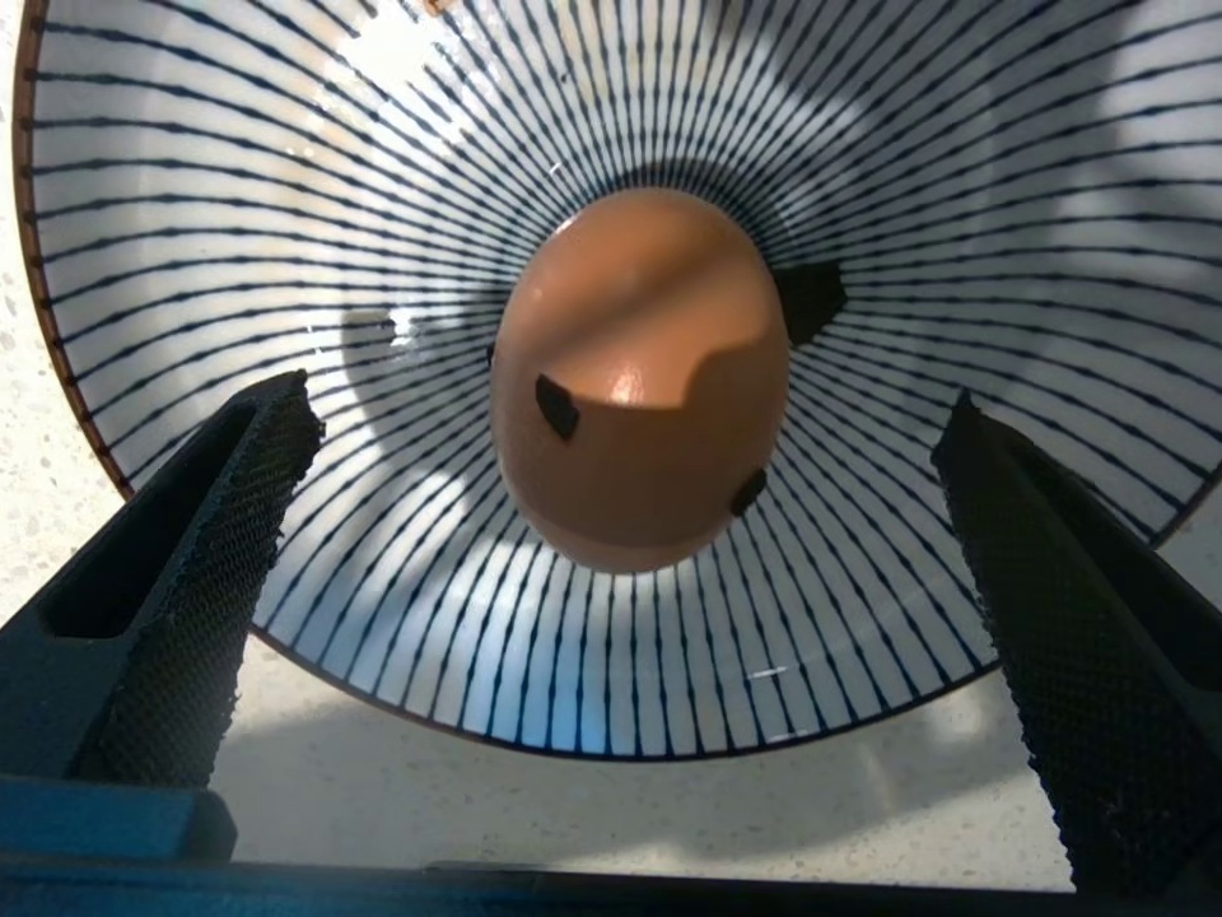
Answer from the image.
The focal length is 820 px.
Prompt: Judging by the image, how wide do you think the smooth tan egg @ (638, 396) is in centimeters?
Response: 4.2 cm

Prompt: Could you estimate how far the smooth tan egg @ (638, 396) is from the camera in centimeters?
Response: 10.8 cm

